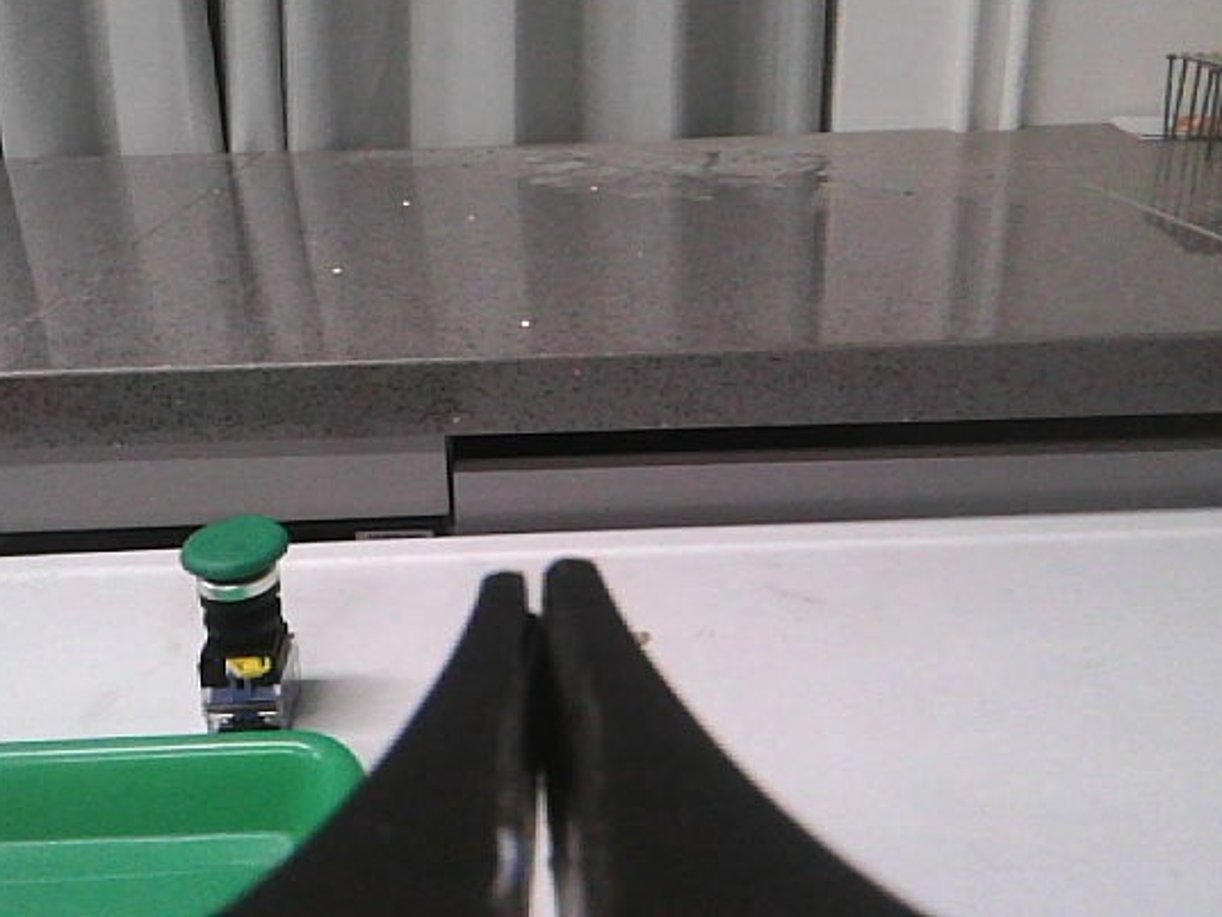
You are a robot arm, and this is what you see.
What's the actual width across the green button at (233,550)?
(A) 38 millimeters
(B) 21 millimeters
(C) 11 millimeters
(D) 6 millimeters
(A)
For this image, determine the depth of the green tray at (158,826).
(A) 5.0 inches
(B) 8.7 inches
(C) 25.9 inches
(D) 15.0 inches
(D)
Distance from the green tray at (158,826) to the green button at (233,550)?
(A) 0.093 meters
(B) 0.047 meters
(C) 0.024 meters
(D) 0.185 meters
(A)
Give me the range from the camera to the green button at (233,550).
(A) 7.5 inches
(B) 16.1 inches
(B)
